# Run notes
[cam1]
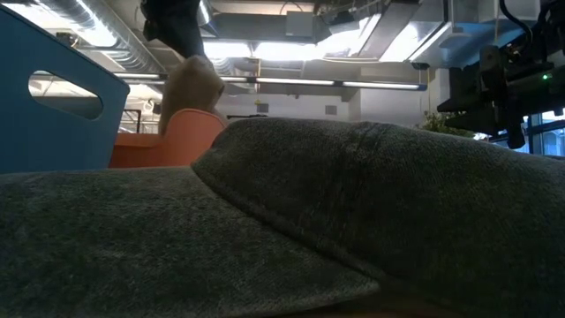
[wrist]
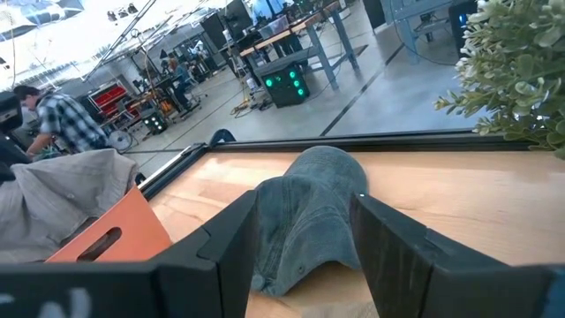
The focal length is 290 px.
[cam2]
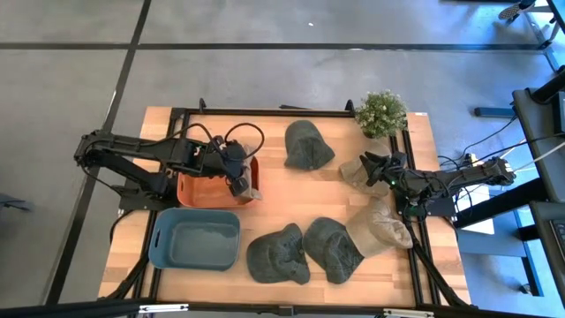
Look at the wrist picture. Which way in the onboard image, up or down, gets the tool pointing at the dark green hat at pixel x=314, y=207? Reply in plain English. To be aimed dead at the dark green hat at pixel x=314, y=207, I should move in my camera view down.
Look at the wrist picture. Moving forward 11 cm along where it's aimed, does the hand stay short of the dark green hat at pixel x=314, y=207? yes
